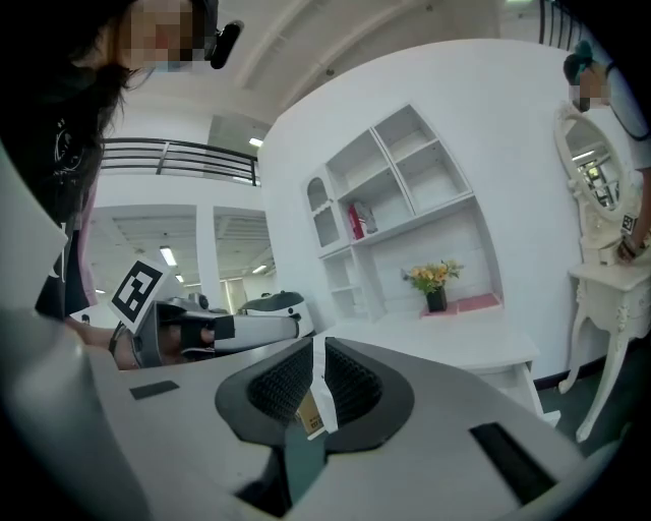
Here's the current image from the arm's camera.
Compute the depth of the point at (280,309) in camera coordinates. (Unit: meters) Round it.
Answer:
1.20 meters.
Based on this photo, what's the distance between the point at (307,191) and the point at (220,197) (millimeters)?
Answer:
1428 millimeters.
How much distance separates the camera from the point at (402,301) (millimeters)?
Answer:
954 millimeters.
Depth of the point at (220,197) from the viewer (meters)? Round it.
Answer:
1.75 meters.
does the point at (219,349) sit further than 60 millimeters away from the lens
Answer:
Yes.
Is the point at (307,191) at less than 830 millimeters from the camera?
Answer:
No.
